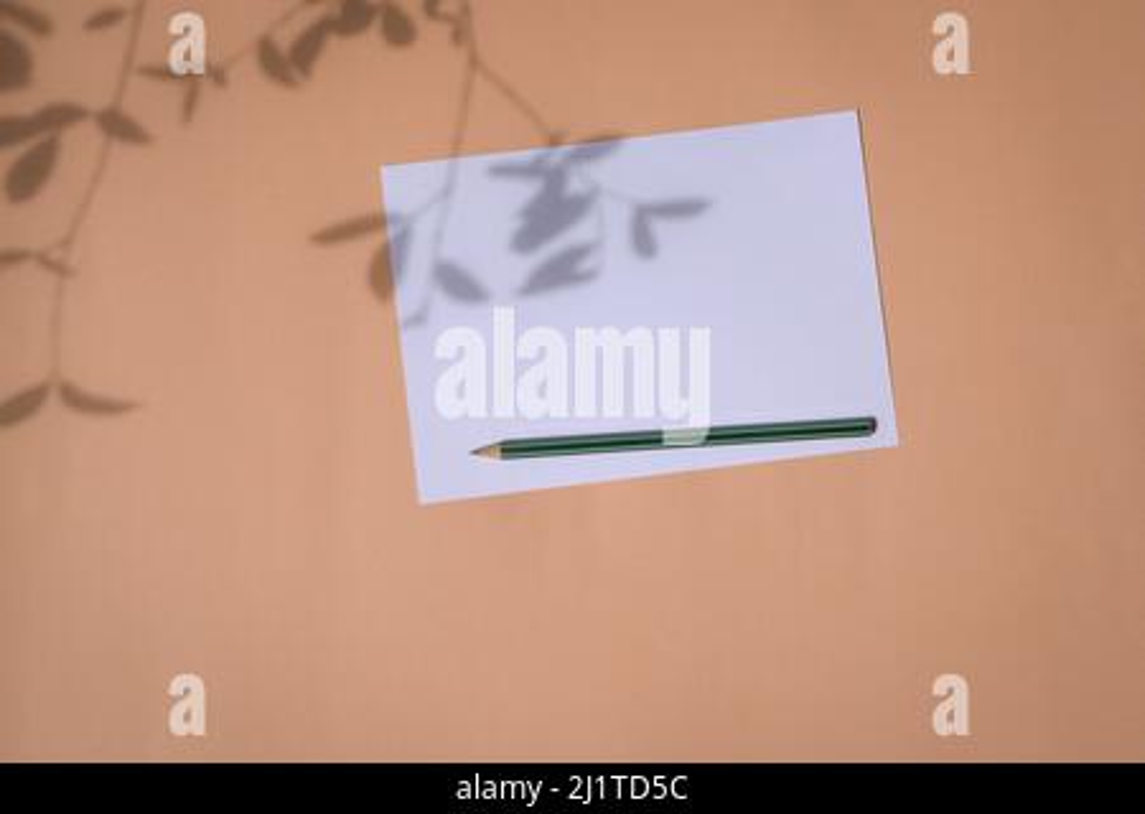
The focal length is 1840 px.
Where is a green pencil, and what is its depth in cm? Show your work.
Position in the image: (662, 441)
Opposite edges: (474, 451), (876, 426)
Apparent size = √((876 − 474)² + (451 − 426)²) = 403 px
Actual size ≈ 17.5 cm
Depth = focal length × actual size ÷ apparent size = 1840 × 17.5 ÷ 403 = 79.9 cm
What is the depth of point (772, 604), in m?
0.79
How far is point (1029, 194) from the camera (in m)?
0.80
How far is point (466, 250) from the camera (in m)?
0.81
